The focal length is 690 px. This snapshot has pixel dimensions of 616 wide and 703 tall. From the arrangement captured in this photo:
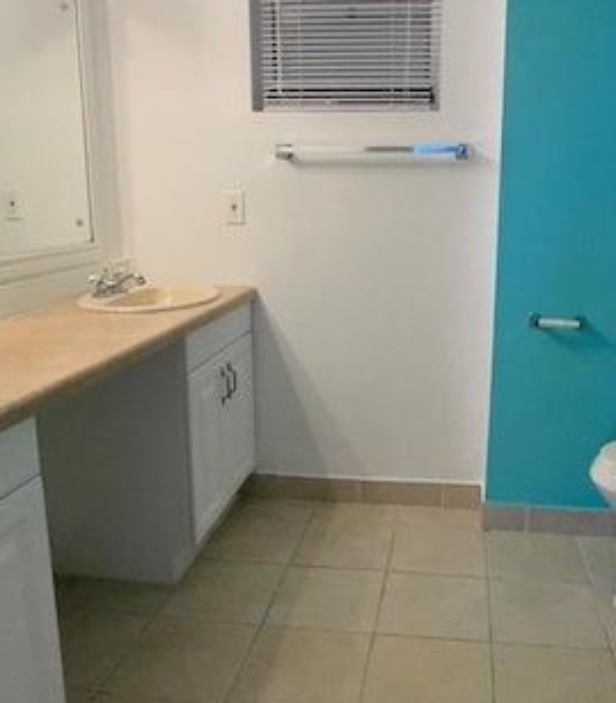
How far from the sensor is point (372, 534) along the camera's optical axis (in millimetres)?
2454

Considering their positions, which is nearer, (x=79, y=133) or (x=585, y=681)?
(x=585, y=681)

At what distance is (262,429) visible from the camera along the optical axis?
8.90 feet

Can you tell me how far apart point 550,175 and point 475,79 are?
44 centimetres

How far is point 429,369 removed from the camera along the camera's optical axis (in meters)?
2.53

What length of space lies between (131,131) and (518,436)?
1769mm

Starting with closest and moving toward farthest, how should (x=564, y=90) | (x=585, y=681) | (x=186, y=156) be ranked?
(x=585, y=681) → (x=564, y=90) → (x=186, y=156)

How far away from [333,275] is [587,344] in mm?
920

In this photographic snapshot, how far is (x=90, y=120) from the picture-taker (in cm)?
240

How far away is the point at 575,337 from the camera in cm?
224

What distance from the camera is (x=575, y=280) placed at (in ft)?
7.19

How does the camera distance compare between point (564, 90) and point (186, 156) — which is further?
point (186, 156)

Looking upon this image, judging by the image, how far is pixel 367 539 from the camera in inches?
95.4

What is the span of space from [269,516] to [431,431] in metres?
0.69

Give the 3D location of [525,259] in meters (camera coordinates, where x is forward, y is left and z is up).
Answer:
(2.21, -0.73, 0.30)

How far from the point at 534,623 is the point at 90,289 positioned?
1773mm

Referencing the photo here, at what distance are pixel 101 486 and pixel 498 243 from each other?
1.47 meters

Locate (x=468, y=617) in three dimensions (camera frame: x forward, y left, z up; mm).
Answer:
(1962, -471, -760)

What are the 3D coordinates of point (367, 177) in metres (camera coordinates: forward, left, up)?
(2.40, -0.22, 0.61)

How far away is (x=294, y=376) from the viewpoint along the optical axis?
2.64 meters

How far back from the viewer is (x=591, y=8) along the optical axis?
201 cm

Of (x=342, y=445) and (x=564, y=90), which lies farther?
(x=342, y=445)

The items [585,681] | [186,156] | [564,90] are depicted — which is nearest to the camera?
[585,681]
